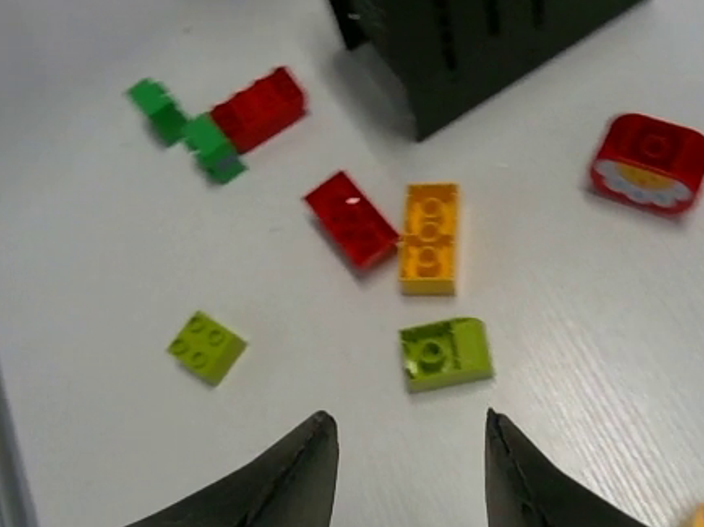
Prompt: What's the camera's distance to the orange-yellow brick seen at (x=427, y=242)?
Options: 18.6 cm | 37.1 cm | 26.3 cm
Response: 37.1 cm

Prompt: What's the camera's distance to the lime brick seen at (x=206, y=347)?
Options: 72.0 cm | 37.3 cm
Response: 37.3 cm

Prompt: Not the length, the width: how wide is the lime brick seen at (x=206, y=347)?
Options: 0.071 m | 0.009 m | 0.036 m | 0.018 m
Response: 0.036 m

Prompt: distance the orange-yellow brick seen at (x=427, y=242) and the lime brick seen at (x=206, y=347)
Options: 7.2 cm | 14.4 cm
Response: 14.4 cm

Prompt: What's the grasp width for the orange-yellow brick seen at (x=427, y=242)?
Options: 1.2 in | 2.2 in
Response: 1.2 in

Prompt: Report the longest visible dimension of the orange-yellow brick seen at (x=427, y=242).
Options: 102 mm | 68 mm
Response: 68 mm

